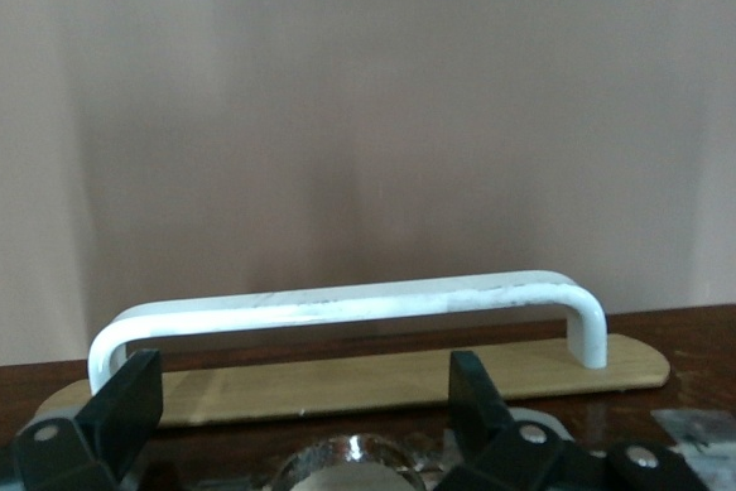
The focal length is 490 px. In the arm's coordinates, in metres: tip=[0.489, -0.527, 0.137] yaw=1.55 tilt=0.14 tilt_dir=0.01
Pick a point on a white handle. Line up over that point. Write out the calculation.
White handle: at (346, 306)
Going straight down, the gripper lands at: (318, 241)
Gap right in the picture ≈ 0.015 m
Gap up in the picture ≈ 0.020 m (measured parallel to the ground, though from here the point appears below the landing spot)
Picture right, in the arm's axes = (cos(yaw), sin(yaw)) = (cos(1.55), sin(1.55)) = (0.021, 1.000)
Picture up, in the arm's axes = (-sin(yaw), cos(yaw)) = (-1.000, 0.021)
Move = gap right × picture right + gap up × picture up = 0.015 × (0.021, 1.000) + 0.020 × (-1.000, 0.021) = (-0.020, 0.015) m
Goal = tip + move = (0.489, -0.527) + (-0.020, 0.015) = (0.469, -0.512) m
Distance to move = √((-0.020)² + 0.015²) = 0.025 m
Lined up before the move (within 0.02 m)? 0.025 ≥ 0.02, so no
